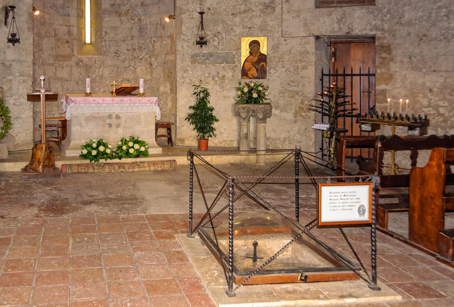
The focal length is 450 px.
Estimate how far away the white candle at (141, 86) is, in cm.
930.5
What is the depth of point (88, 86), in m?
9.062
